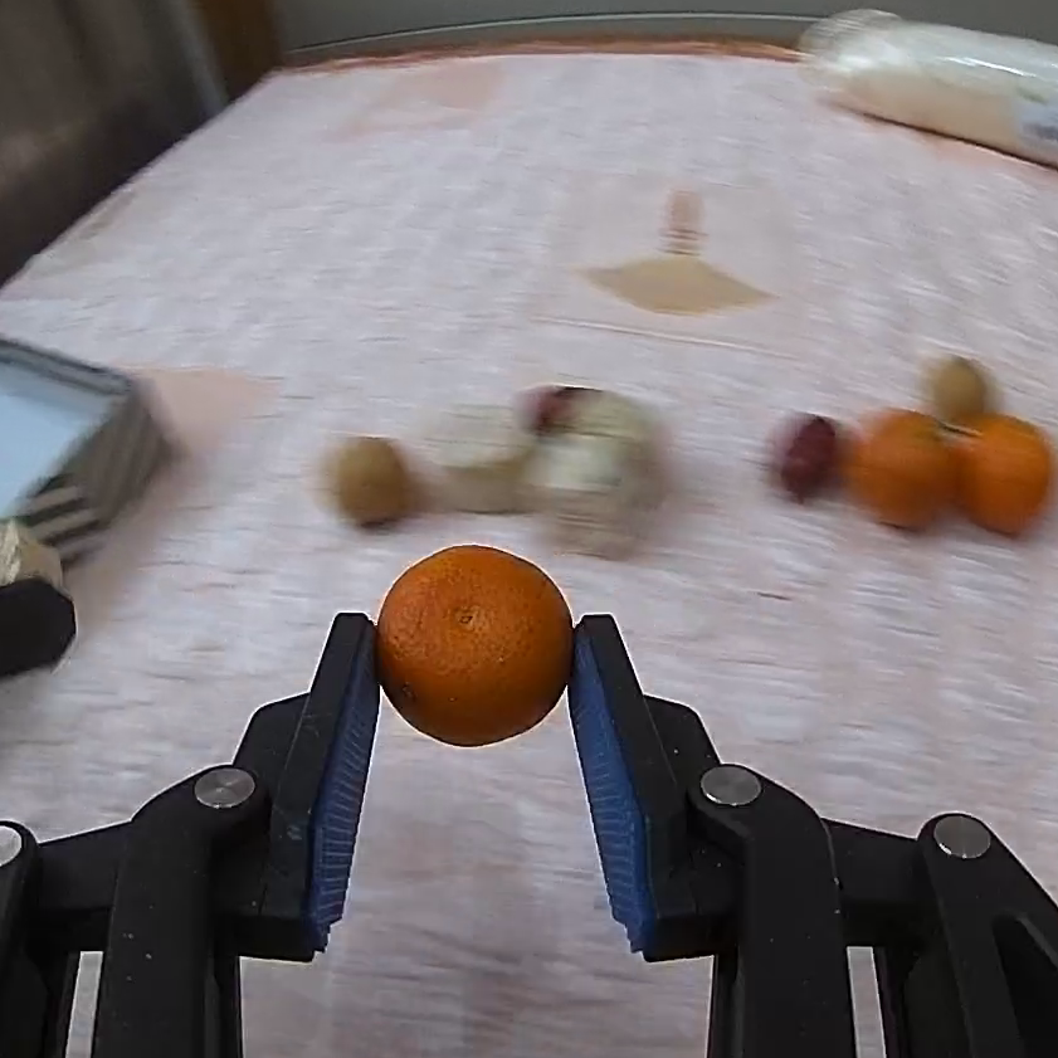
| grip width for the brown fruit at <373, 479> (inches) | 1.0 |
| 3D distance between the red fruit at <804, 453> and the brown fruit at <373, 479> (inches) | 5.0 |
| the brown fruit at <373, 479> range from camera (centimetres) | 22.8 |
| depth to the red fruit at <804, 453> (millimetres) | 209 |
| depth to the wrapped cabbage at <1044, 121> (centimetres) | 30.1 |
